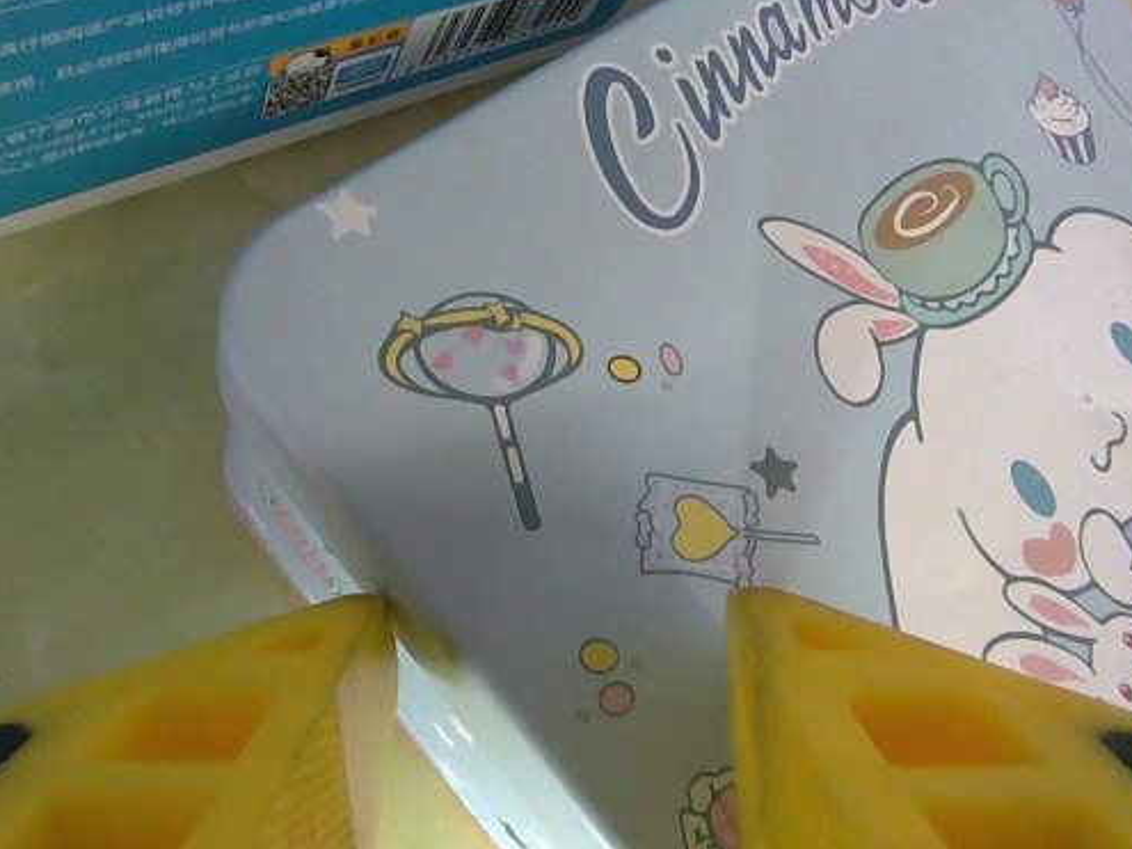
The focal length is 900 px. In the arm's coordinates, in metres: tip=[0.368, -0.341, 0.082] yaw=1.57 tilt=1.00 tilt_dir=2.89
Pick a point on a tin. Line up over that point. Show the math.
Tin: pixel (726, 323)
Spot straight below the gripper: (554, 582)
Gap right in the image ~ 0.019 m
Gap up in the image ~ 0.030 m
Image right, in the arm's axes = (cos(yaw), sin(yaw)) = (cos(1.57), sin(1.57)) = (0.001, 1.000)
Image up, in the arm's axes = (-sin(yaw), cos(yaw)) = (-1.000, 0.001)
Move = gap right * image right + gap up * image up = 0.019 * (0.001, 1.000) + 0.030 * (-1.000, 0.001) = (-0.030, 0.019) m
Goal = tip + move = (0.368, -0.341) + (-0.030, 0.019) = (0.338, -0.322) m
Length of the move = sqrt((-0.030)**2 + 0.019**2) = 0.036 m
Lined up already (within 0.02 m)? 0.036 >= 0.02, so no
